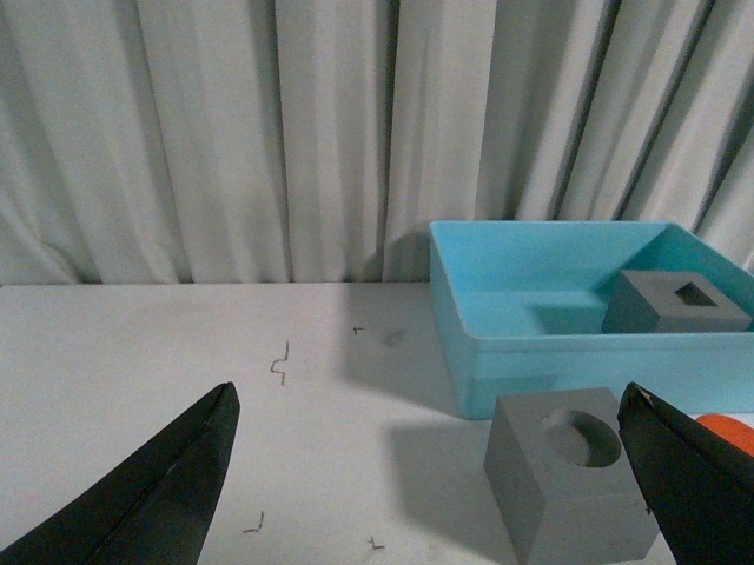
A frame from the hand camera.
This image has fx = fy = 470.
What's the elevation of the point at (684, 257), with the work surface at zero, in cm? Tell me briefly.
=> It's 7.3 cm up.
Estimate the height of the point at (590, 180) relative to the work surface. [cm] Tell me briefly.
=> Its height is 14.5 cm.
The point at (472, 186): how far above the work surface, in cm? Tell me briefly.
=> Its height is 13.8 cm.
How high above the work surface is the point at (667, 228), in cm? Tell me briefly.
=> Its height is 9.0 cm.
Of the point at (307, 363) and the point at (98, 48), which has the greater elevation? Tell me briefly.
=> It's the point at (98, 48).
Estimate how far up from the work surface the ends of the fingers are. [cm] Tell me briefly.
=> I'd estimate 26.0 cm.
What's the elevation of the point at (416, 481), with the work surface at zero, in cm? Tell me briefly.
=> It's 0.0 cm up.
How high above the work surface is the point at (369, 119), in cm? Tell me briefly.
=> It's 21.8 cm up.
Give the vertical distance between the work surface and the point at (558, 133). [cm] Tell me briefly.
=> It's 20.1 cm up.
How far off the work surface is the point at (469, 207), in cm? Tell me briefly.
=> Its height is 11.1 cm.
